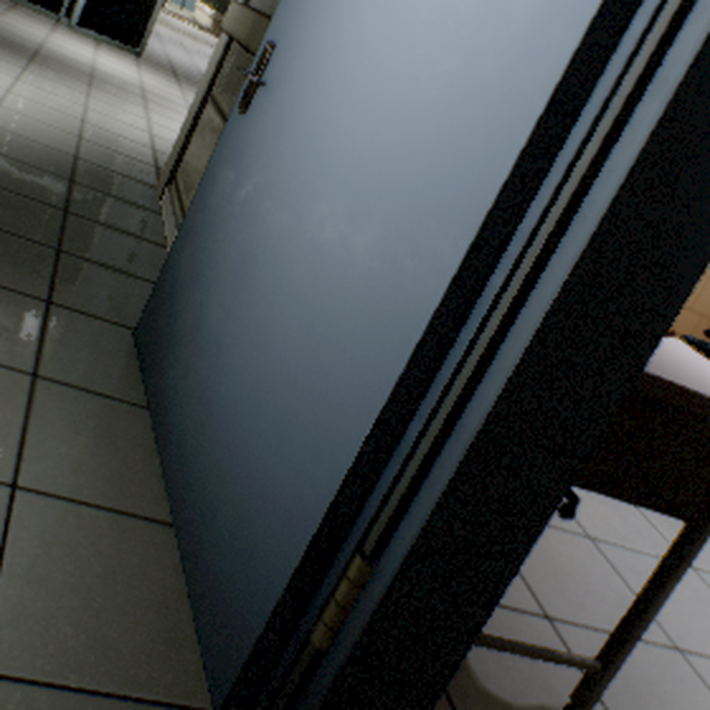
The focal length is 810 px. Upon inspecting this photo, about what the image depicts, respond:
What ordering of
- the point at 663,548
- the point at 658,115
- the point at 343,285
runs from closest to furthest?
the point at 658,115 < the point at 343,285 < the point at 663,548

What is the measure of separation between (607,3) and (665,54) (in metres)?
0.10

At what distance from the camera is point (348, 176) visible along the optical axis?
5.23 feet

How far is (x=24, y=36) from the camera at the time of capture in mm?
7076

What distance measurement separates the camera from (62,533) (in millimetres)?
1745

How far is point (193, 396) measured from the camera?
79.1 inches

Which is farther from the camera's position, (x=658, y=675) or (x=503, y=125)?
(x=658, y=675)

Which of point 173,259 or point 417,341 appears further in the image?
point 173,259

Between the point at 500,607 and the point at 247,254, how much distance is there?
1200 mm

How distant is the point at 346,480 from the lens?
4.39 ft

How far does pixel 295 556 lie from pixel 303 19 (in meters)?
1.40

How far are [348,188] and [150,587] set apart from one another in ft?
3.03

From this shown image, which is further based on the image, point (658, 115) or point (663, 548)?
point (663, 548)

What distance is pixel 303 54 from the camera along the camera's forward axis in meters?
1.99

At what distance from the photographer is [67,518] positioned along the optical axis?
1.79 meters

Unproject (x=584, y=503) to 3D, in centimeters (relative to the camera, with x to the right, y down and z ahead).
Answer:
(88, 55, 335)

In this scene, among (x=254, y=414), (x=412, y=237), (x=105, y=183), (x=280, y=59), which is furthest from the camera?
(x=105, y=183)

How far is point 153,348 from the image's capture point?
2409 mm

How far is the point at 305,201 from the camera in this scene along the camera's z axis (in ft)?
5.72

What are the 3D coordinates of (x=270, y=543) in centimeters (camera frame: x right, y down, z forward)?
(-16, 32, 149)

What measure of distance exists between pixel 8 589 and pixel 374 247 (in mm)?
935

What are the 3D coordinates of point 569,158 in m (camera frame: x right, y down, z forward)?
(0.30, -0.29, 1.15)

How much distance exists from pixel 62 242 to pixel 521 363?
8.06 feet
